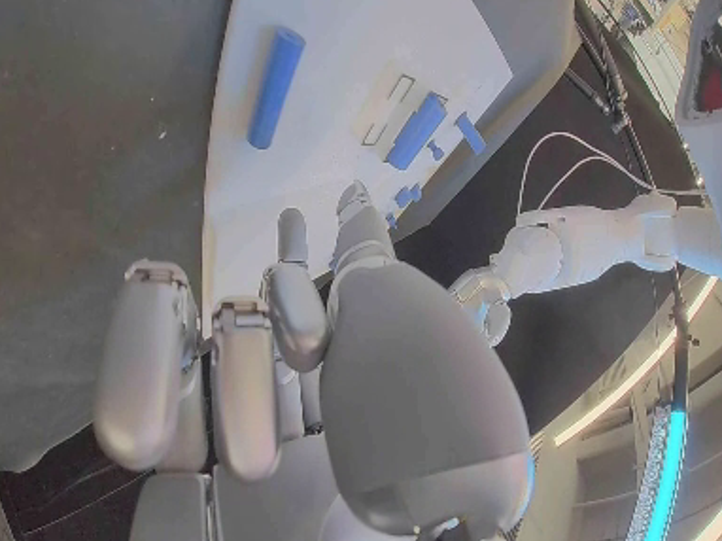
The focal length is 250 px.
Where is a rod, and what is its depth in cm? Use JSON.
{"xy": [278, 87], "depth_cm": 10.2}
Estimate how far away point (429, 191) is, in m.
0.527
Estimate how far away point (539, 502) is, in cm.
130.3
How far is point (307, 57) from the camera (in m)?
0.113
